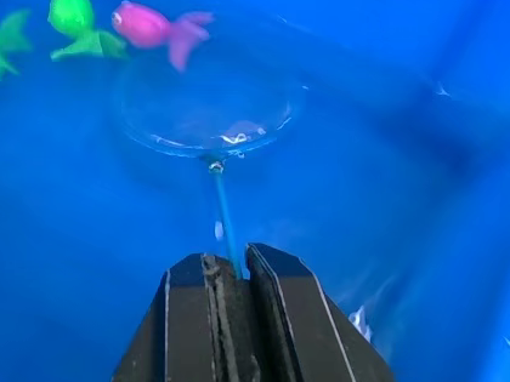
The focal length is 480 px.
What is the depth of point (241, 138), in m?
0.17
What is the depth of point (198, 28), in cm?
19.3
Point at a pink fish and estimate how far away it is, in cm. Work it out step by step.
Location: (151, 24)
Edges: (116, 31), (199, 42)
Size in the image = √((199 − 116)² + (42 − 31)²) = 84 px
Actual size ≈ 3.3 cm
Depth = focal length × actual size / size in the image = 480 × 3.3 / 84 = 18.9 cm
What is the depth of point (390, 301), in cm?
14.5
